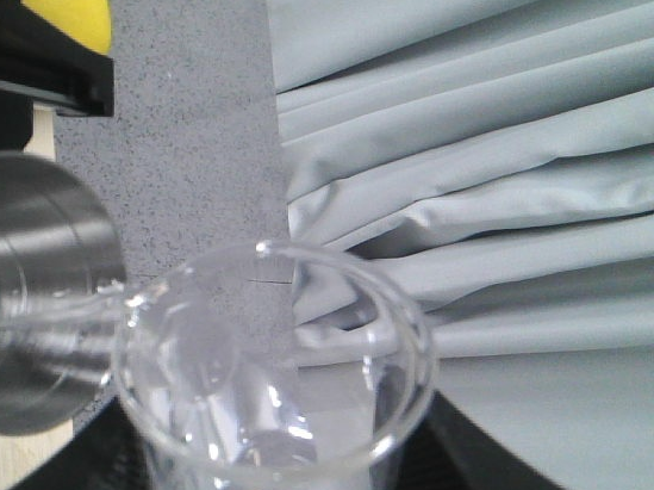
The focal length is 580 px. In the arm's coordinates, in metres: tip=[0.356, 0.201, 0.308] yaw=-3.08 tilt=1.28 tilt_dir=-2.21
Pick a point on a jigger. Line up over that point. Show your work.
Jigger: at (5, 291)
Where the gripper would land: (204, 422)
Offset right in the image ≈ -0.032 m
Offset up in the image ≈ 0.024 m
Image right, in the arm's axes = (cos(yaw), sin(yaw)) = (cos(-3.08), sin(-3.08)) = (-0.998, -0.062)
Image up, in the arm's axes = (-sin(yaw), cos(yaw)) = (0.062, -0.998)
Move = offset right × image right + offset up × image up = -0.032 × (-0.998, -0.062) + 0.024 × (0.062, -0.998) = (0.033, -0.022) m
Goal = tip + move = (0.356, 0.201) + (0.033, -0.022) = (0.389, 0.179) m
Length of the move = √(0.033² + (-0.022)²) = 0.040 m
Already lined up (within 0.02 m)? 0.040 ≥ 0.02, so no
